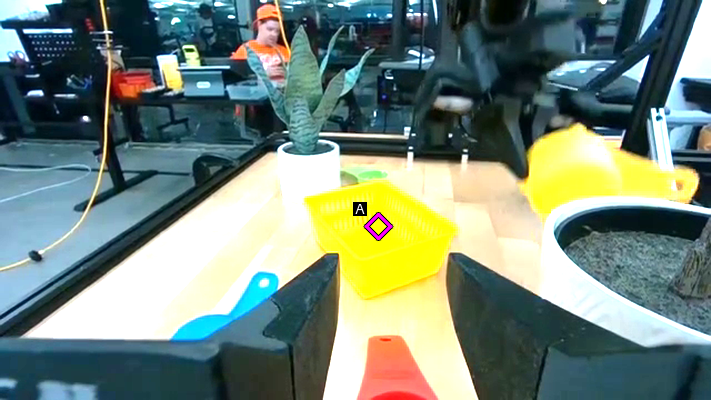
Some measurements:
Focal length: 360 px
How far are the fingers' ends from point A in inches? 14.3
